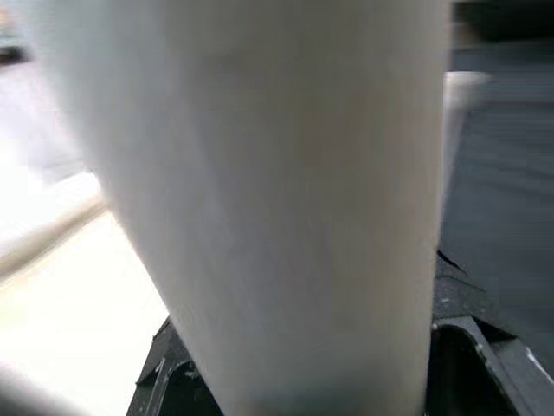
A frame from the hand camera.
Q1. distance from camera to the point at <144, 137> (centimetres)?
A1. 5.4 centimetres

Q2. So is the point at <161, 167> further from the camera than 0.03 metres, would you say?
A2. Yes

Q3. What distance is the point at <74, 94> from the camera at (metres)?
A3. 0.053 metres

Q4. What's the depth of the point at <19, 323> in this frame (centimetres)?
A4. 24.1 centimetres

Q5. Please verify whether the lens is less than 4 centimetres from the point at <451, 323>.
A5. No

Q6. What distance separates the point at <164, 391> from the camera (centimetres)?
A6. 6.0 centimetres

